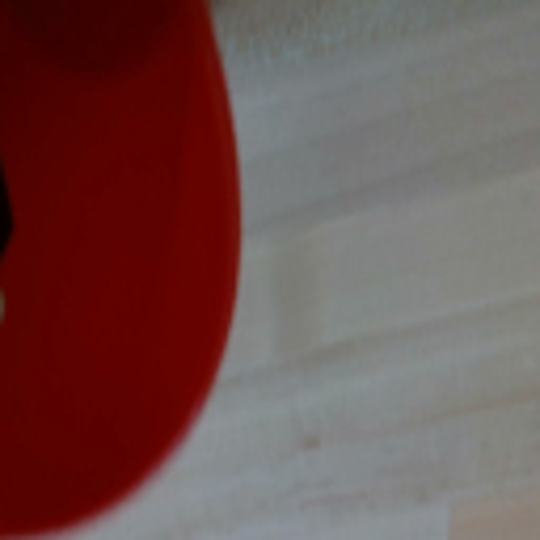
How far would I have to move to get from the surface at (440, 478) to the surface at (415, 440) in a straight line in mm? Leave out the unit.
19

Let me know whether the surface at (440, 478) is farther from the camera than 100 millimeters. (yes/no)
Yes

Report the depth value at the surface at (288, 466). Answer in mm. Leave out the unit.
191

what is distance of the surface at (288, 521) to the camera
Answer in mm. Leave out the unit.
202

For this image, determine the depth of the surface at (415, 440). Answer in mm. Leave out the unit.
188

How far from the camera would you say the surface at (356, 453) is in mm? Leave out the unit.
189

